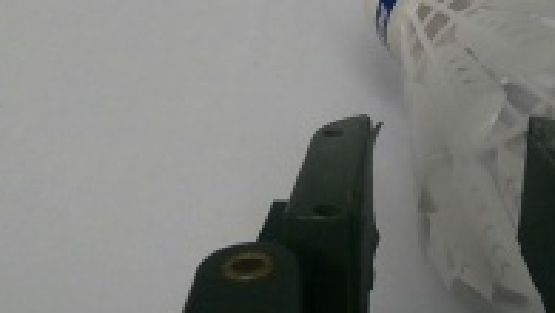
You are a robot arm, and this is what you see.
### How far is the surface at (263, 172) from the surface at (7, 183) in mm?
about 75 mm

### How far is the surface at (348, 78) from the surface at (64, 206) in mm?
about 82 mm

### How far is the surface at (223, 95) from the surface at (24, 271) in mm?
about 67 mm

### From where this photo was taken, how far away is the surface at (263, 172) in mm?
about 157 mm

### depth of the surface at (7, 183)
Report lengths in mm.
about 186 mm

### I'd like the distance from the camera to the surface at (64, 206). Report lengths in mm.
about 176 mm

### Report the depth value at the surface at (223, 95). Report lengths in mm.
about 171 mm

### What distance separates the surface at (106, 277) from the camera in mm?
about 162 mm

